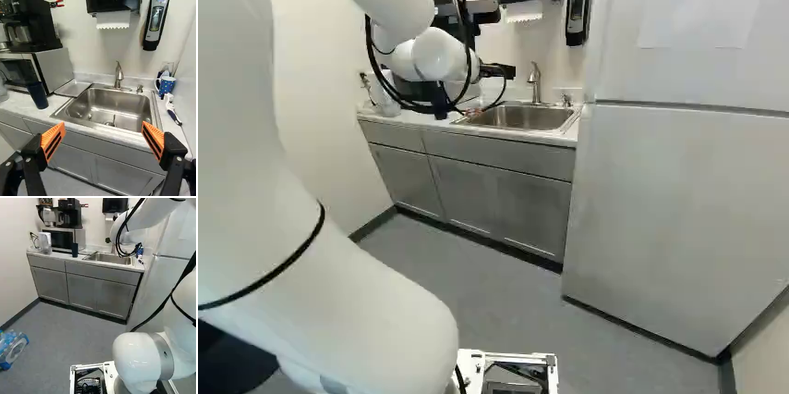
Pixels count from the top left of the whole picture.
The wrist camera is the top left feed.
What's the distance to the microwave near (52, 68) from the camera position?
0.775 meters
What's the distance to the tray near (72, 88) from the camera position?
0.926 meters
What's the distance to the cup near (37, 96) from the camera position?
0.599 meters
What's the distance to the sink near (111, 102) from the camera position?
0.895 meters
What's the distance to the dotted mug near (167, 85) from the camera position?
0.655 meters
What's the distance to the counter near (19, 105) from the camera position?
0.708 meters
